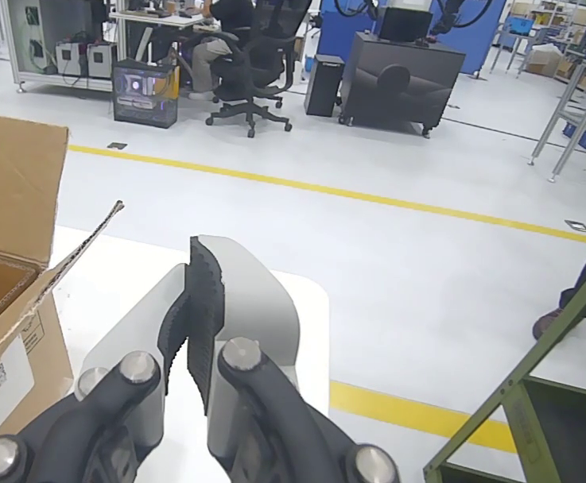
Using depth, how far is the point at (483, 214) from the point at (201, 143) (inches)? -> 69 inches.
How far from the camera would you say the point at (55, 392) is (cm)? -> 32 centimeters.
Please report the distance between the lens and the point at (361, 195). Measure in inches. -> 92 inches.
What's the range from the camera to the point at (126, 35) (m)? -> 2.73 meters.
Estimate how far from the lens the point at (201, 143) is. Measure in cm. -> 257 centimeters.
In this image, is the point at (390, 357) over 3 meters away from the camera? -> No.
